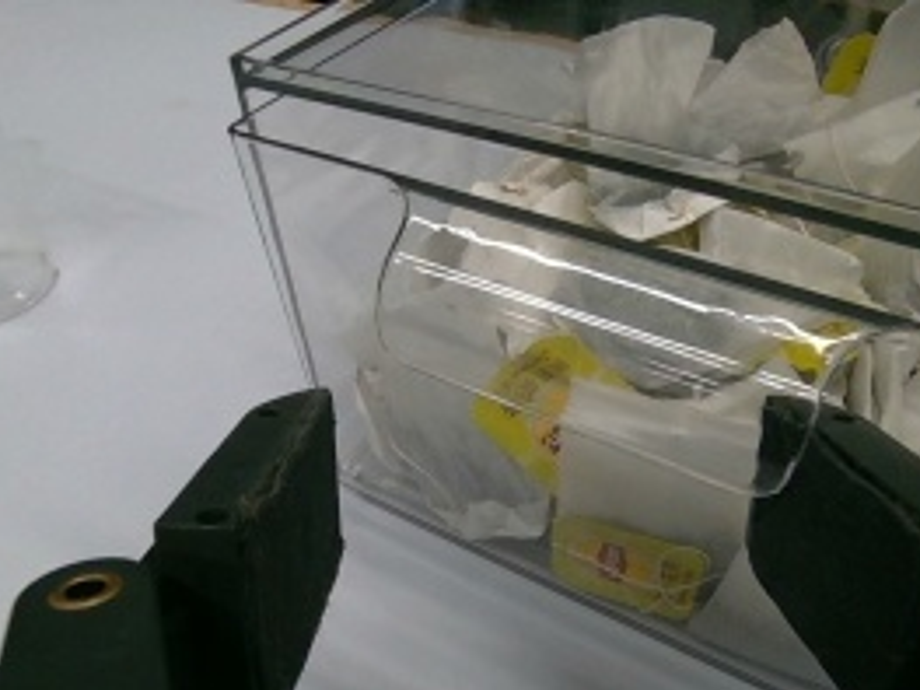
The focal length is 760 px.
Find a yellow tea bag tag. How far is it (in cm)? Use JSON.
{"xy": [620, 565], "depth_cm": 15.2}
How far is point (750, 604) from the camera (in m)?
0.139
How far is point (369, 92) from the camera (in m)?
0.124
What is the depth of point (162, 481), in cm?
21.1
